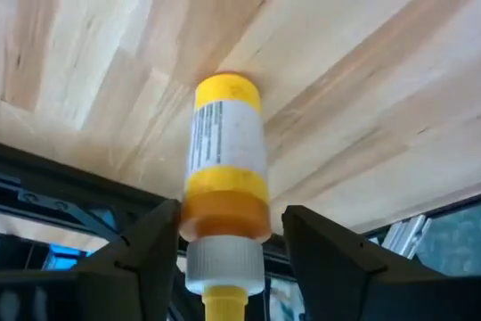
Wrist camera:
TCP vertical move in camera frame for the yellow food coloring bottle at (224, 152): Up
